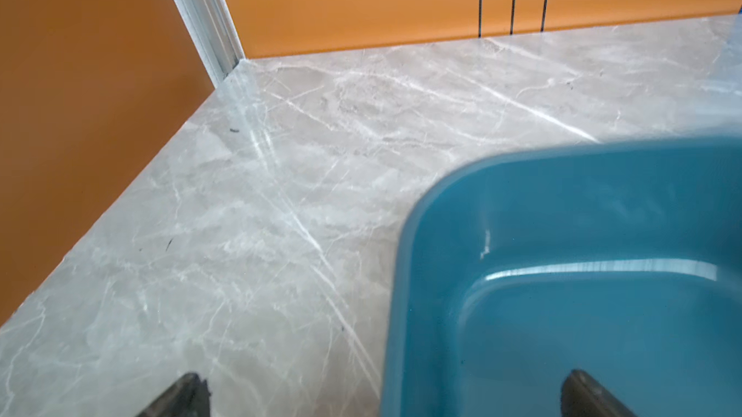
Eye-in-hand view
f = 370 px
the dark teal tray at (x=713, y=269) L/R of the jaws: right
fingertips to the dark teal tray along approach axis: 6.7 cm
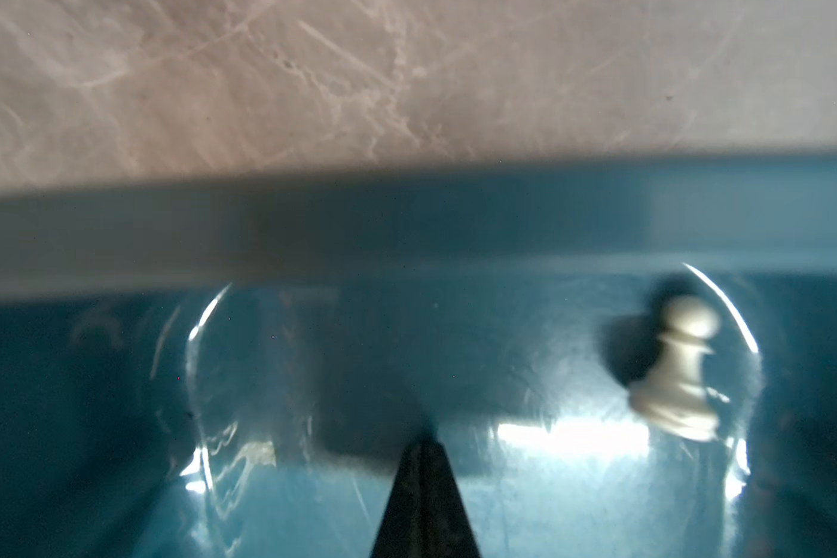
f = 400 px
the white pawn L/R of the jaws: right
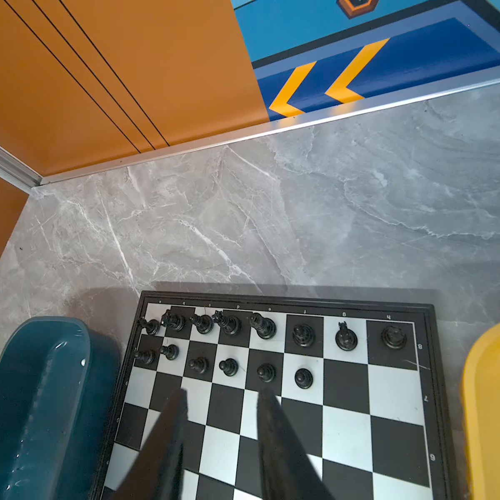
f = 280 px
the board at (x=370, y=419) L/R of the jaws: right
